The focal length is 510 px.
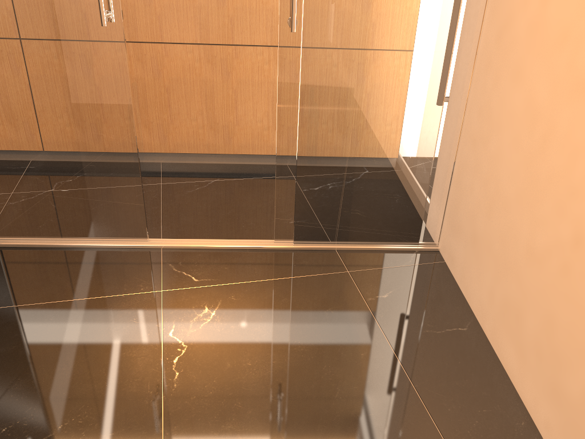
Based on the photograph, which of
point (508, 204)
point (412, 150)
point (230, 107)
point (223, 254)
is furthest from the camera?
point (230, 107)

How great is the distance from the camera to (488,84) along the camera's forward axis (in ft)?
7.80

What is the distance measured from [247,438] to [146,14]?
2.89 m

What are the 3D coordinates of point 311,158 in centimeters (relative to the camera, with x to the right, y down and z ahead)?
(10, -33, 273)

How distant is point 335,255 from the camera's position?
295cm

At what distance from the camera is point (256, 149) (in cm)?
400

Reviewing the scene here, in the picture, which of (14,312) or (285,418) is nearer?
(285,418)

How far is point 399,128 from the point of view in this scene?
267cm

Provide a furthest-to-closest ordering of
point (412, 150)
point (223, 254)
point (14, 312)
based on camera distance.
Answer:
point (223, 254), point (412, 150), point (14, 312)

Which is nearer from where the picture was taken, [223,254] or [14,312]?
[14,312]

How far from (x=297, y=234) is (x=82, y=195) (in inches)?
48.2

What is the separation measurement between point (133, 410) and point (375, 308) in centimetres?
121

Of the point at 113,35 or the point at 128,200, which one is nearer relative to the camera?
the point at 113,35

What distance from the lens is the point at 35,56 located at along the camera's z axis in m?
2.45

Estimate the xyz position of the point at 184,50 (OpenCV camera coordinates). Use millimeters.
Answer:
(-774, -1211, 3623)

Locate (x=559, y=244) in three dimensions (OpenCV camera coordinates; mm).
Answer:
(942, 88, 1790)

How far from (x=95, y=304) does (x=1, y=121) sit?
1.06m

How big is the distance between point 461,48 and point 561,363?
1.52m

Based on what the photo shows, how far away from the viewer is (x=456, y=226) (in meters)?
2.76

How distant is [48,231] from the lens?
2.91m

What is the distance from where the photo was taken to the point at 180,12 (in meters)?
3.50

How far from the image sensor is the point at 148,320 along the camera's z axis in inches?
93.7

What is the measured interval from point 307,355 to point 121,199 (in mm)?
1383
